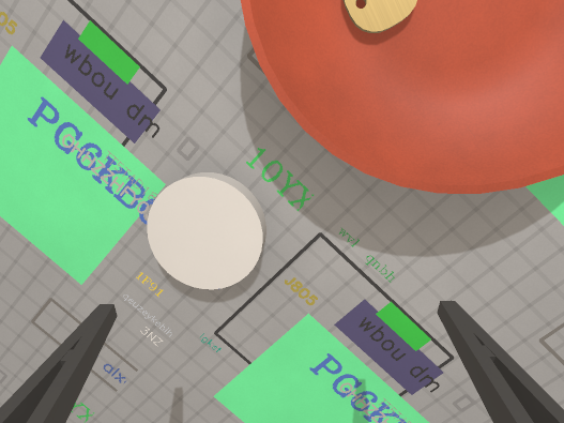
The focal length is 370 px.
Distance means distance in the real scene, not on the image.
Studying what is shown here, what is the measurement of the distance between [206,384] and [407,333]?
10.9cm

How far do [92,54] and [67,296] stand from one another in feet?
0.401

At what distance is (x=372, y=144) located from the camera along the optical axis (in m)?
0.136

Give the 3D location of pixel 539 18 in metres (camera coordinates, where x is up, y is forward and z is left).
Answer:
(0.069, 0.135, -0.093)

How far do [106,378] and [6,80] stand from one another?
0.526 feet

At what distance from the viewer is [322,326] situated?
0.183 meters

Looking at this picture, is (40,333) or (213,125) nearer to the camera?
(213,125)

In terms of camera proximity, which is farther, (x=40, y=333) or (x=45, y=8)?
(x=40, y=333)

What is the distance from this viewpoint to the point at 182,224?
0.537 feet

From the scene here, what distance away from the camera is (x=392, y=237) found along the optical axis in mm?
167

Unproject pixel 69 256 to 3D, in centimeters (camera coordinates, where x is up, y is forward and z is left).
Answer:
(-2.3, 18.8, 10.9)

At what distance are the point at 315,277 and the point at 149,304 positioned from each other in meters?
0.087

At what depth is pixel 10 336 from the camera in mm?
206

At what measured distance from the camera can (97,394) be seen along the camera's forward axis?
210mm

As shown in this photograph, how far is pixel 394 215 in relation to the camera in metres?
0.164

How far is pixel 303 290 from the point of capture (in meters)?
0.179
